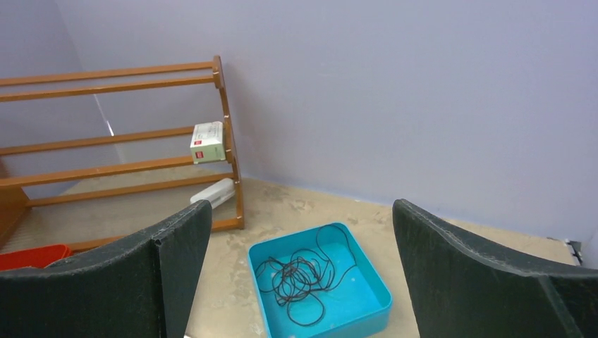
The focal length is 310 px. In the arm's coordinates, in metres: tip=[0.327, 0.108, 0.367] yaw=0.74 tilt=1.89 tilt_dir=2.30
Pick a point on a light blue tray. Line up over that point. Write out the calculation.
Light blue tray: at (357, 303)
Spot straight below the gripper: below the image
Gap right in the image ≈ 0.071 m
Gap up in the image ≈ 0.183 m
Image right, in the arm's axes = (cos(yaw), sin(yaw)) = (cos(0.74), sin(0.74)) = (0.738, 0.674)
Image up, in the arm's axes = (-sin(yaw), cos(yaw)) = (-0.674, 0.738)
Move = gap right × image right + gap up × image up = 0.071 × (0.738, 0.674) + 0.183 × (-0.674, 0.738) = (-0.071, 0.183) m
New position = tip + move = (0.327, 0.108) + (-0.071, 0.183) = (0.256, 0.291) m
Length of the move = √((-0.071)² + 0.183²) = 0.196 m
Lined up to begin with (within 0.02 m)? 0.196 ≥ 0.02, so no
